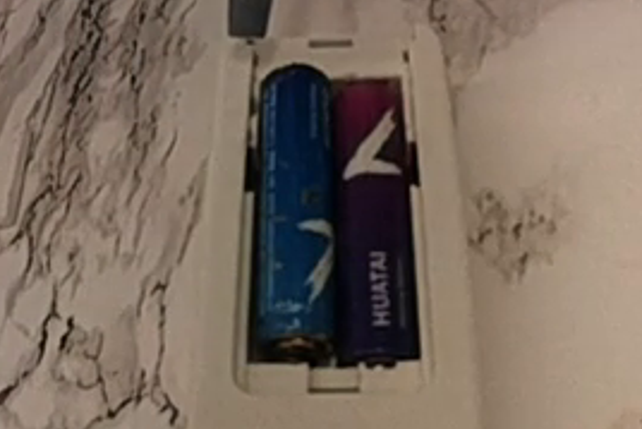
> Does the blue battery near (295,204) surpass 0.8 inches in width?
no
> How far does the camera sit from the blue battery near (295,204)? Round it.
The camera is separated from the blue battery near (295,204) by 4 inches.
